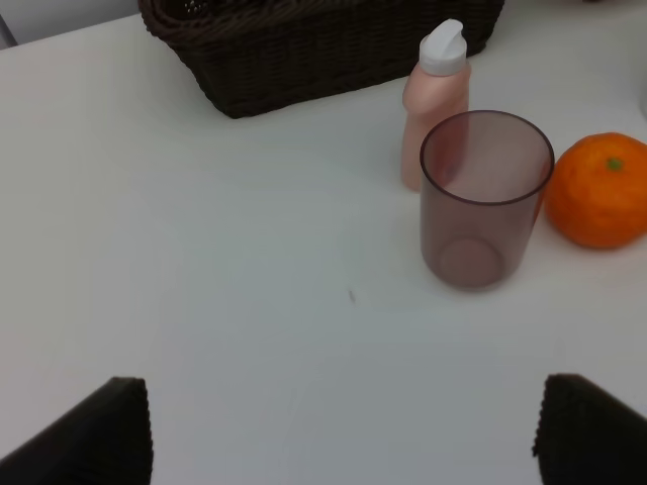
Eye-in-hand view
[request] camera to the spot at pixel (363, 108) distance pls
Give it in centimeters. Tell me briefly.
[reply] In camera coordinates, the spot at pixel (363, 108) has a depth of 50.4 cm.
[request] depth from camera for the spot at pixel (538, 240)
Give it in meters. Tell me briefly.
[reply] The estimated depth of the spot at pixel (538, 240) from the camera is 0.420 m.
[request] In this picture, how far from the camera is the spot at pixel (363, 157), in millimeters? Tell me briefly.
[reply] In camera coordinates, the spot at pixel (363, 157) has a depth of 473 mm.
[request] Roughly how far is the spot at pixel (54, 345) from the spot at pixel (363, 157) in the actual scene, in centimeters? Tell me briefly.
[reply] Between the spot at pixel (54, 345) and the spot at pixel (363, 157), the distance is 25.3 cm.
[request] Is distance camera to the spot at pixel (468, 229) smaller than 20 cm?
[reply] No
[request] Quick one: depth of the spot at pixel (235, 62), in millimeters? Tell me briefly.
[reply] From the lens, the spot at pixel (235, 62) is about 456 mm away.
